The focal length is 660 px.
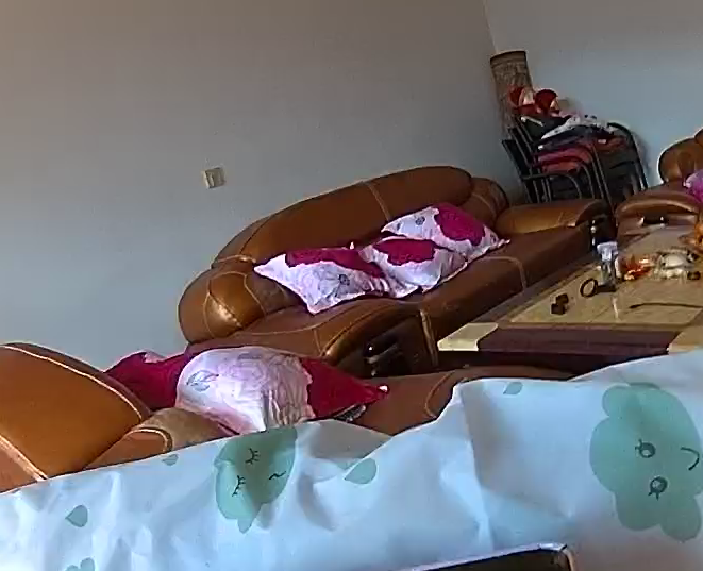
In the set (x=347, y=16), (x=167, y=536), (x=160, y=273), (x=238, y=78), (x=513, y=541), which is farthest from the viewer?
(x=347, y=16)

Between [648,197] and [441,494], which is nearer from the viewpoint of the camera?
[441,494]

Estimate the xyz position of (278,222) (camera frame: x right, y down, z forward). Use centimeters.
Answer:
(-33.2, -28.8, 293.8)

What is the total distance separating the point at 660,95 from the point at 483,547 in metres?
4.326

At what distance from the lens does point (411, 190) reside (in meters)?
3.446

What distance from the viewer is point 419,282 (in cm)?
263.8

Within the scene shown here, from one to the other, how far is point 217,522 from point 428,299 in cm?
220.8

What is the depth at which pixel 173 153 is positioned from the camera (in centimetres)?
282.9

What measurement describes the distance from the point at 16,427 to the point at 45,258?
140.4cm

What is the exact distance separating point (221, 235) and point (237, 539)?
278.3 cm

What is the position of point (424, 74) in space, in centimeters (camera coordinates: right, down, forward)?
(41.7, -136.0, 402.6)

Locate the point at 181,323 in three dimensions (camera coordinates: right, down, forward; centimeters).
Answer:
(-73.0, 13.9, 274.9)

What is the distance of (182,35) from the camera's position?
2894 mm

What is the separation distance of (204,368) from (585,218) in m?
2.572

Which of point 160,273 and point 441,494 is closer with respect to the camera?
point 441,494

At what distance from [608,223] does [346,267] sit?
1762 mm

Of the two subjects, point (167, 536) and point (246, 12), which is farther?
point (246, 12)

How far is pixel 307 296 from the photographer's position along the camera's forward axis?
2482 millimetres

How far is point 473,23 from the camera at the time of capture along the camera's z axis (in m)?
4.430

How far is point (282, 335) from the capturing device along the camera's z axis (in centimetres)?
220.2

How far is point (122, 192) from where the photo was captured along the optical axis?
2655 mm

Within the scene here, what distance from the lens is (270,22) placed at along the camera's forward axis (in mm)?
3249

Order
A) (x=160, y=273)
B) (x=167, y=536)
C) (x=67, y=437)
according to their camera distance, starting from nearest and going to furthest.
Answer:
(x=167, y=536) < (x=67, y=437) < (x=160, y=273)
